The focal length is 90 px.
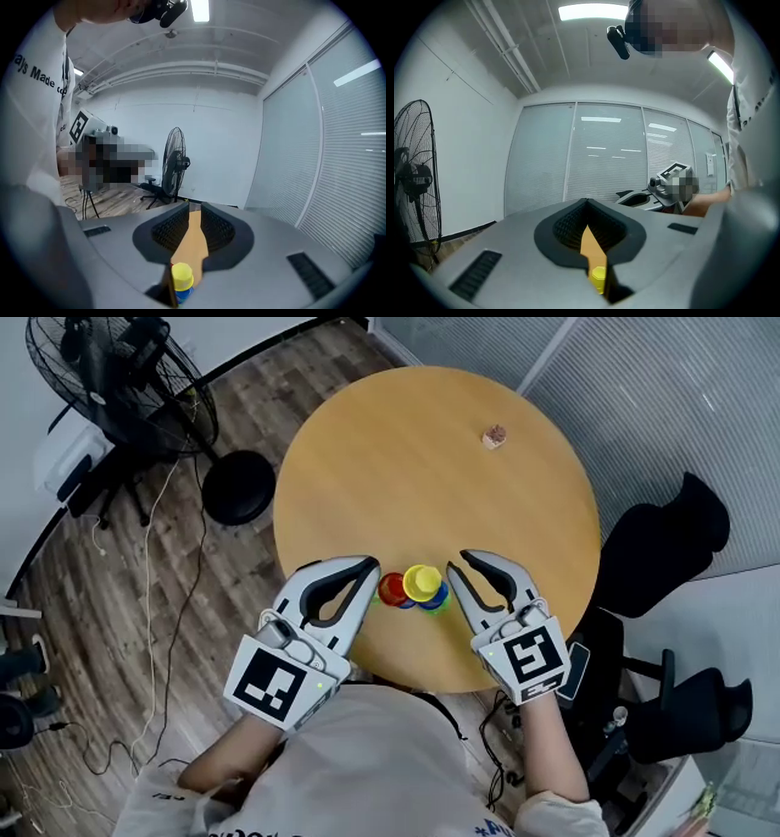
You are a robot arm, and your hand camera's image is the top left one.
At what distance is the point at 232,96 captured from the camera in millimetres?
1647

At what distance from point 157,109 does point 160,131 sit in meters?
0.542

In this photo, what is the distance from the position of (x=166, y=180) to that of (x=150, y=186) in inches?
24.85

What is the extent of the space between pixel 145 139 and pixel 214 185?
75.63 inches

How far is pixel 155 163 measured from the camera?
2.028 metres

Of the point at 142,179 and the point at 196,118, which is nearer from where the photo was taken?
the point at 142,179

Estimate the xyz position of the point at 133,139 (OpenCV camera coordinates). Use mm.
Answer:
(-1544, -439, 2059)

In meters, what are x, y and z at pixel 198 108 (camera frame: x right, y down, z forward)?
(0.087, -1.018, 1.771)

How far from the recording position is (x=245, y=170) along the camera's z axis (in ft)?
5.522

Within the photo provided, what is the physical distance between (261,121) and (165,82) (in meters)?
2.338

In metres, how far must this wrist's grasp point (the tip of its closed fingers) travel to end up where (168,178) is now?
1.042

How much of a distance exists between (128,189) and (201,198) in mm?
1821

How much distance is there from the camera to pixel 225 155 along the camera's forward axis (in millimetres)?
1755

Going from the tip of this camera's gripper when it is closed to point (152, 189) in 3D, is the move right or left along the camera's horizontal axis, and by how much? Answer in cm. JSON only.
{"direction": "left", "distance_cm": 74.3}

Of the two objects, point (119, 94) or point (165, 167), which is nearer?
point (165, 167)

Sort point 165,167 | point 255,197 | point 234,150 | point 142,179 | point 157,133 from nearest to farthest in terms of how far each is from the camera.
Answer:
point 165,167 → point 255,197 → point 142,179 → point 234,150 → point 157,133

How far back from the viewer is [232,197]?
1.831 metres

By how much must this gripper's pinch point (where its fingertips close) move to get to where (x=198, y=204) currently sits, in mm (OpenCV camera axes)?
(104, 1061, 1861)

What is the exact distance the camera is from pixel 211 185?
1894 millimetres

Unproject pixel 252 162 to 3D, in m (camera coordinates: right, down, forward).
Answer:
(1.097, 0.111, 1.577)

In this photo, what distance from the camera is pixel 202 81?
5.583 feet

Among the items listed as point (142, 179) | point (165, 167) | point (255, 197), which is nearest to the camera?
point (165, 167)

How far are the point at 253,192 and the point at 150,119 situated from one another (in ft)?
8.775

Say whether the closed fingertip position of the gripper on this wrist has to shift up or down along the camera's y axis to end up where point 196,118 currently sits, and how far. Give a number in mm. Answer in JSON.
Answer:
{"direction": "up", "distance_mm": 844}

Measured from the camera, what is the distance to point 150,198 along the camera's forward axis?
182.3 centimetres

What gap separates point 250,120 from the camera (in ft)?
5.275

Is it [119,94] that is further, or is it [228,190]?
[119,94]
